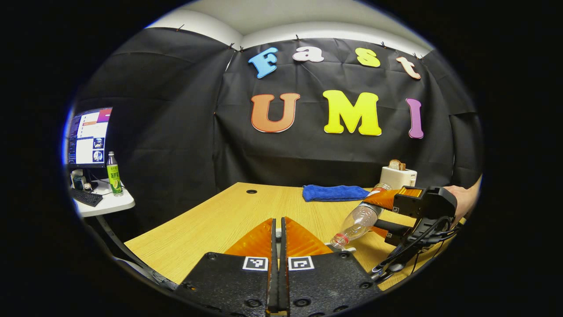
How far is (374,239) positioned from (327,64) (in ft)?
3.495

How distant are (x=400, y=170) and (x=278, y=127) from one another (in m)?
0.713

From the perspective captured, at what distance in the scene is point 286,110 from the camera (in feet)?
2.539

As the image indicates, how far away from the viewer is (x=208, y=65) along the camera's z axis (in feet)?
2.312

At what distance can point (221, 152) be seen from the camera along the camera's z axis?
0.879m

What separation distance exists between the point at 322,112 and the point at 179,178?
0.930 m

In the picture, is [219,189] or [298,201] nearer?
[298,201]

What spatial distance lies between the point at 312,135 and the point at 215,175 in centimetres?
70.1

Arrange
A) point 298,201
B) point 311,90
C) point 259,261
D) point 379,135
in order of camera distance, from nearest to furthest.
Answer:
point 259,261, point 298,201, point 379,135, point 311,90

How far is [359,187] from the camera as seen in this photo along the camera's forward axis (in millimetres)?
647

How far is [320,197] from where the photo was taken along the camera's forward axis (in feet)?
1.822

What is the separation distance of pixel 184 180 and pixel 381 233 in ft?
2.986

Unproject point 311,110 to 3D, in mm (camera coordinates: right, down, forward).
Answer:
(174, -321, 734)

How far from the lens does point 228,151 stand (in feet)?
2.894

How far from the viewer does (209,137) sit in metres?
0.840

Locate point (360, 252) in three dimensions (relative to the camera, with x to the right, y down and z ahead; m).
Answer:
(0.176, 0.233, 0.202)

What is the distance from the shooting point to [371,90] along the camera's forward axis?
2.021ft

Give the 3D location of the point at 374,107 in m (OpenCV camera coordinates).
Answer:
(0.543, -0.345, 0.621)

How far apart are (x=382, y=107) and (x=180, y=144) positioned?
1204 mm

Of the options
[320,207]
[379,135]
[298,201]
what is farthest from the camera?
[379,135]

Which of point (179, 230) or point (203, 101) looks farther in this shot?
point (203, 101)

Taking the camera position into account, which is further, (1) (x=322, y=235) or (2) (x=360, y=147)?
(2) (x=360, y=147)

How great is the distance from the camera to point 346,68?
0.651 metres
